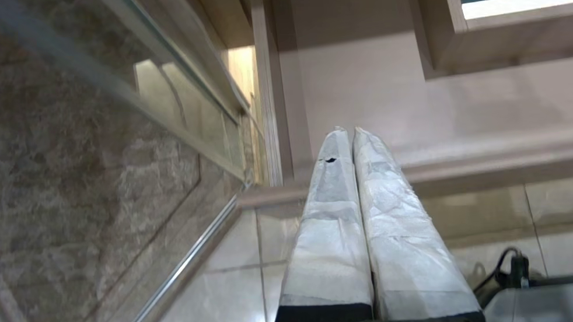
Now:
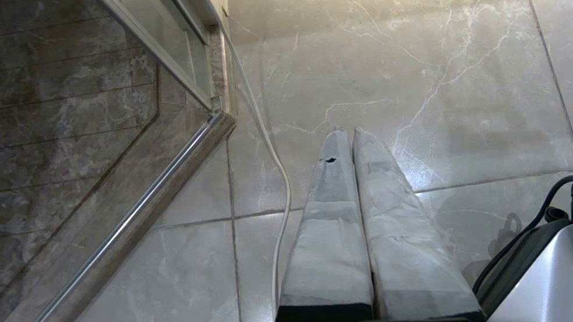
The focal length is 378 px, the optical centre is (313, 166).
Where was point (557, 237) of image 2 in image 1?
[494, 298]
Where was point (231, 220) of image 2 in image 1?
[260, 267]
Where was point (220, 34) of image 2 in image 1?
[249, 116]
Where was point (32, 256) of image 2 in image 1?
[104, 295]
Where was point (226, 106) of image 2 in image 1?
[256, 177]
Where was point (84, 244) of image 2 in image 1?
[146, 287]
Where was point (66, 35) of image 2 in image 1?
[123, 111]
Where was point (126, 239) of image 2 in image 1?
[179, 283]
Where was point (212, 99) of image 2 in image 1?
[244, 171]
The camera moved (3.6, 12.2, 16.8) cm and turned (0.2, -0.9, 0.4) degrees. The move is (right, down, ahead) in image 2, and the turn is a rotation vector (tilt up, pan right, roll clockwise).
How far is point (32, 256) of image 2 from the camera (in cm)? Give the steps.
In image 1: (104, 295)
Lens distortion: small
With the camera's turn undone = (104, 295) rotated by (-0.2, 0.9, -0.4) degrees = (112, 297)
Disparity in x = 112 - 32 = 80 px
Pixels from centre = 112 - 313 = -201 px
Depth = (focal length * move right - pixels from centre * move ahead) / disparity = (378 * 3.6 - (-201) * 16.8) / 80 = (1360.8 - (-3376.8)) / 80 = 4737.6 / 80 = 59.2 cm
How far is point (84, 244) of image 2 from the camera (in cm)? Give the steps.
In image 1: (146, 287)
Lens distortion: small
With the camera's turn undone = (146, 287) rotated by (-0.2, 0.9, -0.4) degrees = (154, 289)
Disparity in x = 154 - 84 = 70 px
Pixels from centre = 154 - 313 = -159 px
Depth = (focal length * move right - pixels from centre * move ahead) / disparity = (378 * 3.6 - (-159) * 16.8) / 70 = (1360.8 - (-2671.2)) / 70 = 4032 / 70 = 57.6 cm
